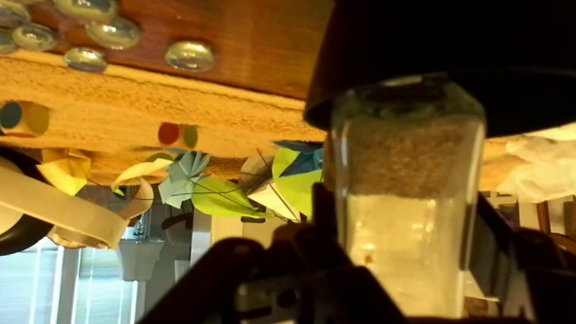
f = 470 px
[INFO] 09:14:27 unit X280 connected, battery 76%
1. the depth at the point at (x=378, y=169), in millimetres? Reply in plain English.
It's 136 millimetres away.
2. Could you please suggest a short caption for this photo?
Upside-down view of a cluttered room
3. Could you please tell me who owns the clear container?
Sorry, the photo can't show that.
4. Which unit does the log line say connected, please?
X280
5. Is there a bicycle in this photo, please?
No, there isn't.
